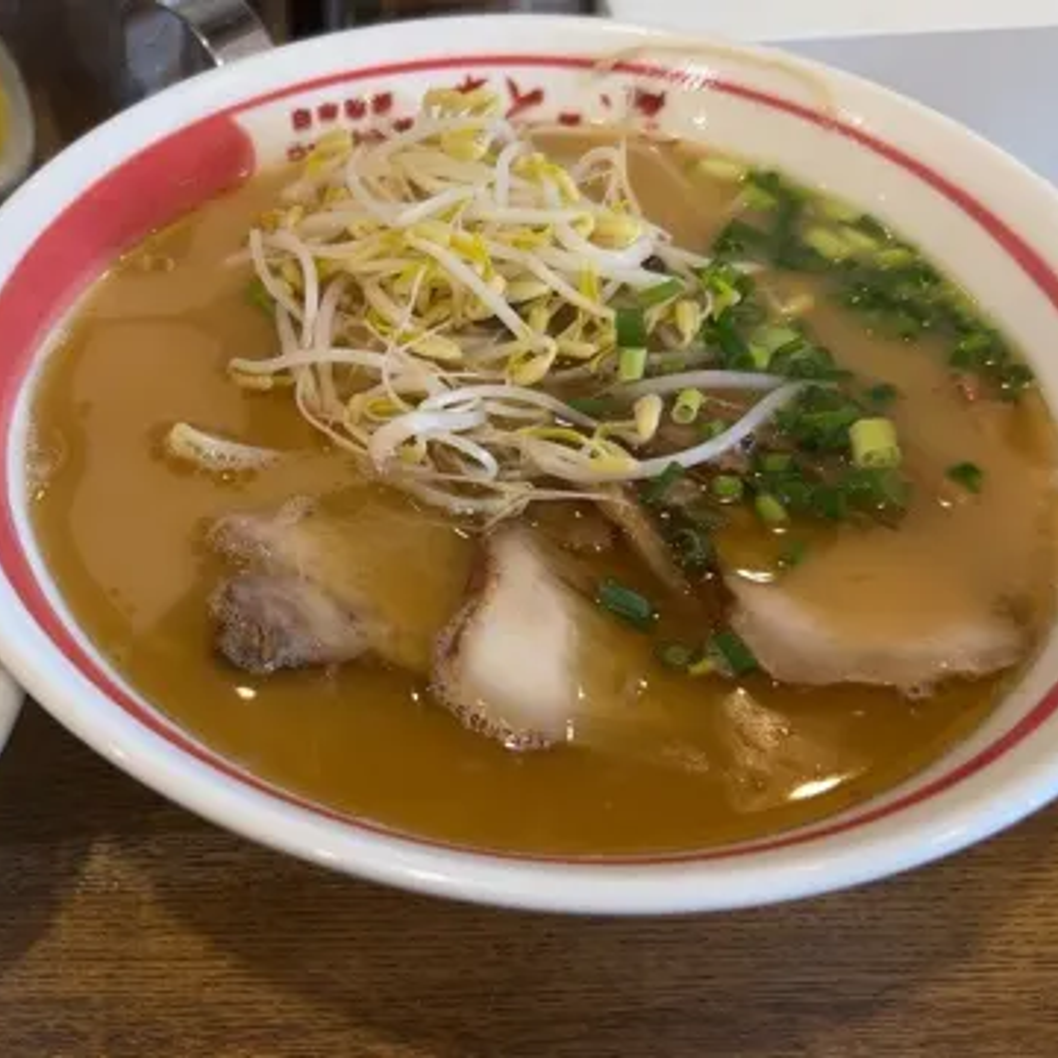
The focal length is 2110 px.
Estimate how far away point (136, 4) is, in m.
0.44
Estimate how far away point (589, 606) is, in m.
0.36
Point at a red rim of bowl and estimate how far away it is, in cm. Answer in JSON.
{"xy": [230, 163], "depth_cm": 42.9}
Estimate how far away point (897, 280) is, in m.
0.41
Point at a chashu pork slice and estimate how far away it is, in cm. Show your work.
Pixel: (874, 618)
Opposite edges: (733, 609), (1027, 630)
Apparent size = √((1027 - 733)² + (630 - 609)²) = 295 px
Actual size ≈ 5.0 cm
Distance from the camera = focal length · actual size / apparent size = 2110 · 5.0 / 295 = 35.8 cm
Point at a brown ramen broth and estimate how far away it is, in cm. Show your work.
Pixel: (650, 674)
Opposite edges: (33, 515), (1056, 577)
Apparent size = √((1056 - 33)² + (577 - 515)²) = 1025 px
Actual size ≈ 17.7 cm
Distance from the camera = focal length · actual size / apparent size = 2110 · 17.7 / 1025 = 36.4 cm
